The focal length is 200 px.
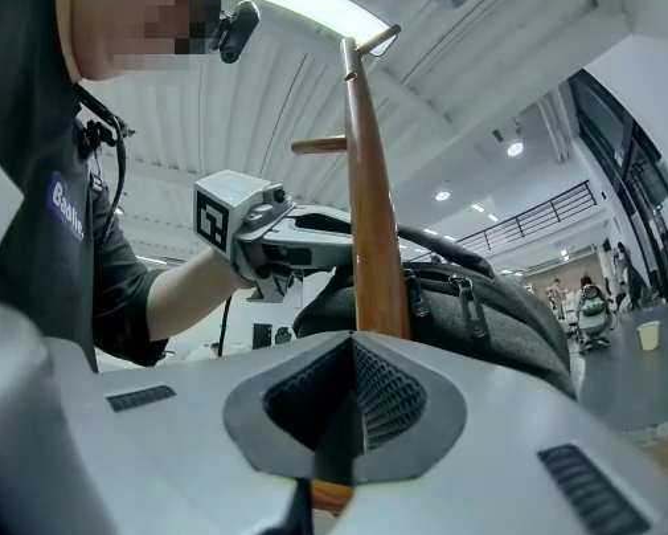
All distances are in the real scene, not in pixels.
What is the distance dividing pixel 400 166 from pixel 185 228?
13.130 feet

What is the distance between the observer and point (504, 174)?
3595 millimetres

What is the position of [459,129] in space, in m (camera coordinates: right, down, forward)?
(1.083, -1.180, 1.275)

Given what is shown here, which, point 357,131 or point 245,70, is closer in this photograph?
point 357,131

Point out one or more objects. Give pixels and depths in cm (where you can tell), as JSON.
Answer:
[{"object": "backpack", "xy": [490, 310]}, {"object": "pole", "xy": [375, 236], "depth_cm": 12.5}]

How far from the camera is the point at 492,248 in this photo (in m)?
4.703

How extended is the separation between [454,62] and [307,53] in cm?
108.4

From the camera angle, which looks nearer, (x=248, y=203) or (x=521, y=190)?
(x=248, y=203)

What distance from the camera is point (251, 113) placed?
54.48 inches

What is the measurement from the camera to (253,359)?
80 millimetres

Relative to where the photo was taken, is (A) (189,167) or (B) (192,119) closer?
(B) (192,119)

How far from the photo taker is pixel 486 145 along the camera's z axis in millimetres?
3127

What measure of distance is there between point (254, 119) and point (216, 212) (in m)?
1.879

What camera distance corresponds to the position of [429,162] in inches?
64.73

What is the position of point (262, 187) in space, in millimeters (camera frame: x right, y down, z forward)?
(-83, -89, 211)

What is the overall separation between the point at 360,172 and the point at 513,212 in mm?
6231

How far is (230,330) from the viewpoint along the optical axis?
170.25 inches

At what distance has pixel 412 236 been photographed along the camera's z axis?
17.1cm
